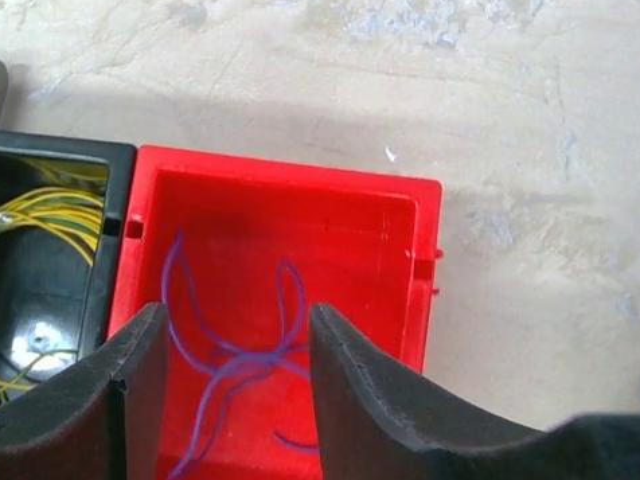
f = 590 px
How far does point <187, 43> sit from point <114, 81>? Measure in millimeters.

45 mm

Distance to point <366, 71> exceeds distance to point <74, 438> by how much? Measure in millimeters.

254 mm

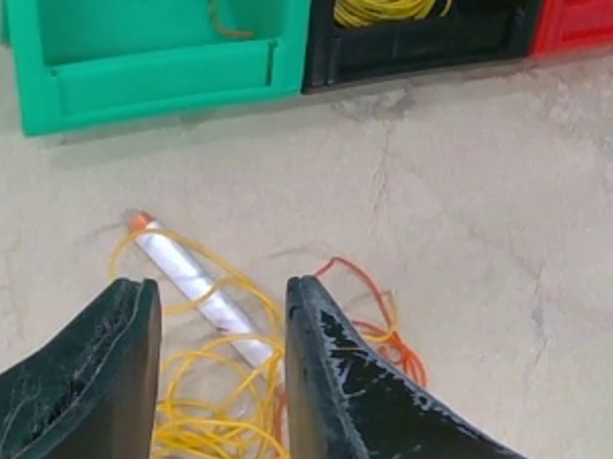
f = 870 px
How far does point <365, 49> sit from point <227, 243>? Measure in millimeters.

105 mm

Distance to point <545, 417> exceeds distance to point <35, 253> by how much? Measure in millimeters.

60 mm

